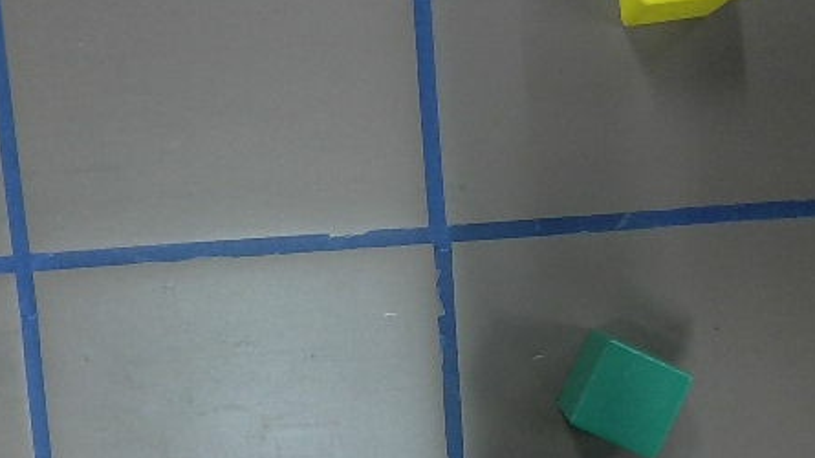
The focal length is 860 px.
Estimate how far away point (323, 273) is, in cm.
47.9
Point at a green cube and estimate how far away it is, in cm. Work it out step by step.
Location: (625, 394)
Opposite edges: (571, 371), (674, 420)
Size in pixels = sqrt((674 - 571)^2 + (420 - 371)^2) = 114 px
Real size ≈ 6.0 cm
Distance from the camera = focal length * real size / size in pixels = 860 * 6.0 / 114 = 45.3 cm
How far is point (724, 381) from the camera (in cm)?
48.8
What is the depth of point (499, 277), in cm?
47.9
